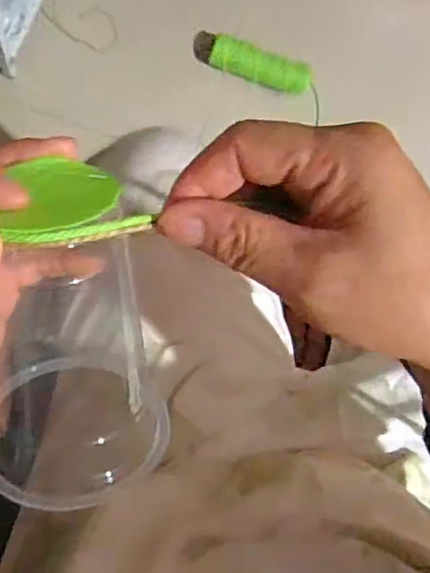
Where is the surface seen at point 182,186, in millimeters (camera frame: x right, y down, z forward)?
(-12, -36, 224)

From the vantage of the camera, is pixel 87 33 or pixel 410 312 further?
pixel 87 33

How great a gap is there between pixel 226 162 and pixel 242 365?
250 millimetres

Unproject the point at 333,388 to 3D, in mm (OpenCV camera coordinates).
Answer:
(80, 70, 453)

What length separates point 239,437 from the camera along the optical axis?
415 millimetres

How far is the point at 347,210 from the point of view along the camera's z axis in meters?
0.204

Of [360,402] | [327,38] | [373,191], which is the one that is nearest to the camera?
[373,191]

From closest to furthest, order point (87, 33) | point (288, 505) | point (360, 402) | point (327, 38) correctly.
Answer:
point (288, 505)
point (360, 402)
point (87, 33)
point (327, 38)

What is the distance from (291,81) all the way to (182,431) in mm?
700

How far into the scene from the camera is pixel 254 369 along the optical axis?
447mm

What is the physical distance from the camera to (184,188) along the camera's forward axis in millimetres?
224

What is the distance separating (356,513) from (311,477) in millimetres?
33

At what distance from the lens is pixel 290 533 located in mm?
363

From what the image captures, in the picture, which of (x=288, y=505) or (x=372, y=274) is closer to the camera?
(x=372, y=274)

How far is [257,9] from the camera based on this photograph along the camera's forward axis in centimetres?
113.5

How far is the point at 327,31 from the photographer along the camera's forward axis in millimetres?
1163

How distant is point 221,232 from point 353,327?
2.07 inches

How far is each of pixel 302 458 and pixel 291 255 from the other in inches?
9.44

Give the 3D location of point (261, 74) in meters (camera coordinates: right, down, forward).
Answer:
(0.067, -0.319, 0.955)

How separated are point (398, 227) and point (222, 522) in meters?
0.231

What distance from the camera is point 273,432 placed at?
42.3cm

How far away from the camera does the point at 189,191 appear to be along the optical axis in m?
0.223

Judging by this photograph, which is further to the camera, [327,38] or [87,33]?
[327,38]
